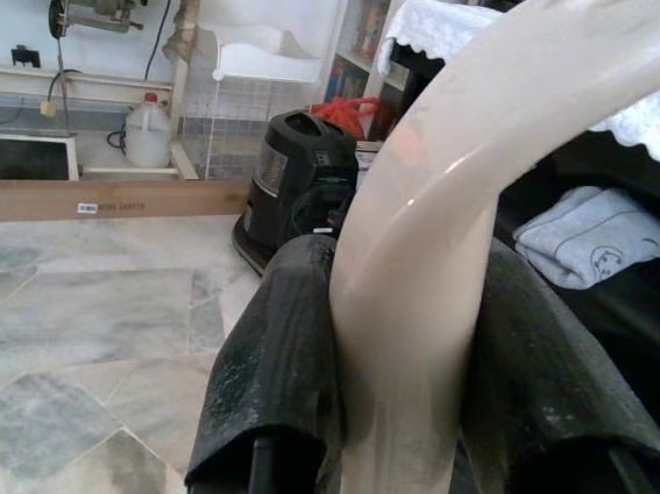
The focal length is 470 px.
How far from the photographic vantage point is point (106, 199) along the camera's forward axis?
1318mm

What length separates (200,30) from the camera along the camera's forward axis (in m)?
1.449

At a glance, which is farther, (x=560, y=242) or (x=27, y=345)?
(x=27, y=345)

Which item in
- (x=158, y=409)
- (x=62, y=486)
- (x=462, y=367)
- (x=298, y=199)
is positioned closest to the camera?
(x=462, y=367)

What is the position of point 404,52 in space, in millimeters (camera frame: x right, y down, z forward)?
(184, -482, 1173)

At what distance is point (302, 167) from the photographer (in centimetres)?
113.0

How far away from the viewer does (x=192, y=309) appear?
3.715 feet

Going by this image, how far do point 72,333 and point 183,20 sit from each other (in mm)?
992

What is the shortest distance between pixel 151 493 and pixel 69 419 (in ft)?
0.693

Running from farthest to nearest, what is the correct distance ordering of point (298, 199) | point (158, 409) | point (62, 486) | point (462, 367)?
point (298, 199) > point (158, 409) > point (62, 486) > point (462, 367)

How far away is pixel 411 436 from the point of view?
0.239ft

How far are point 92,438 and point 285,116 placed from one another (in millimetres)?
852

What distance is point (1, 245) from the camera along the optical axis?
1150mm

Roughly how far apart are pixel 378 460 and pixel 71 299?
1160 millimetres

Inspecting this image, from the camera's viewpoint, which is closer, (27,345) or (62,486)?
(62,486)

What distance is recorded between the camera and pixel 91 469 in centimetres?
77.9

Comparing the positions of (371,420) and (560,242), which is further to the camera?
(560,242)

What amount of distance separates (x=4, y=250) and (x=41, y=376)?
0.428 m

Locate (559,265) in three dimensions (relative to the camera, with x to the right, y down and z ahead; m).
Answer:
(0.380, 0.031, 0.791)

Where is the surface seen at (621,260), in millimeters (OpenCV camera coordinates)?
(461, 22, 758)

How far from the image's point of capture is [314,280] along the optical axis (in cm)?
7.1

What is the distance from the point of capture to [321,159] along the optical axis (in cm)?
112.1
